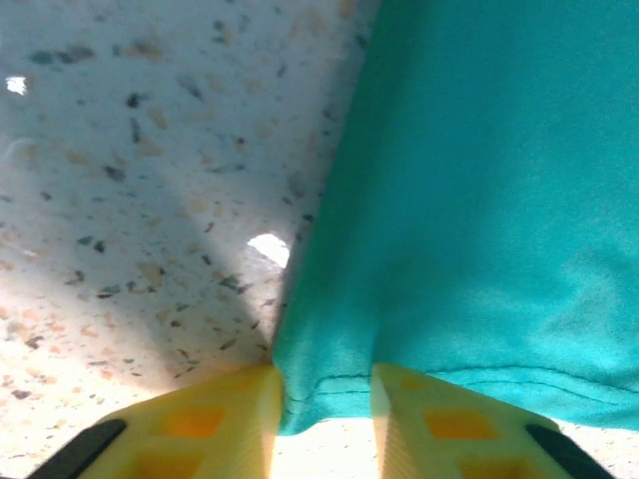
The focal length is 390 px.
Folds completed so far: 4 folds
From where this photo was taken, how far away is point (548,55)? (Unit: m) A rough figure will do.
0.06 meters

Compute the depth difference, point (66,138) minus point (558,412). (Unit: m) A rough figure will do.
-0.07 meters

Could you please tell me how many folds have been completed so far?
So far, 4 folds have been completed.

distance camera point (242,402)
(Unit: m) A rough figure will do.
0.07 meters

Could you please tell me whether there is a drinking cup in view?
No, there is no drinking cup in view.

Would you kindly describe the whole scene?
A piece of teal fabric with a stitched hem lies on a pale, speckled surface. Two yellowish gripper fingers are at the bottom of the view, around the corner of the fabric. Bright light and soft shadows fall across the surface.

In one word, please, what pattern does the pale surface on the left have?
Speckled

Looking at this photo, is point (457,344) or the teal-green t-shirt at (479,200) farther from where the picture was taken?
Point (457,344)

